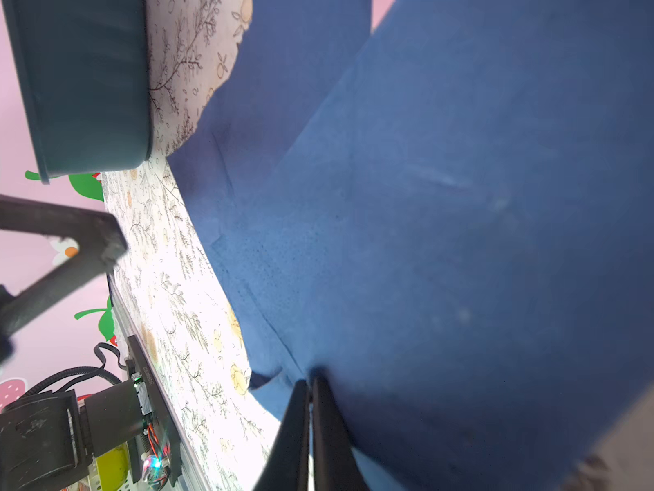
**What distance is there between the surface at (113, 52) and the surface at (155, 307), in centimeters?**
It comes to 21.2 cm.

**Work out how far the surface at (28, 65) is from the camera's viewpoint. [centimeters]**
About 13.3 cm.

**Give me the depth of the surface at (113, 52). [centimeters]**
Looks like 16.0 cm.

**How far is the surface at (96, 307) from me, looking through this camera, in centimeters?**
Maybe 54.0 cm.

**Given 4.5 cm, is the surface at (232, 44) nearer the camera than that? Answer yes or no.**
no

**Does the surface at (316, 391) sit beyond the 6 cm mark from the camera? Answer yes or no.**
yes

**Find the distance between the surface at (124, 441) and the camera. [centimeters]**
Close to 30.4 cm.

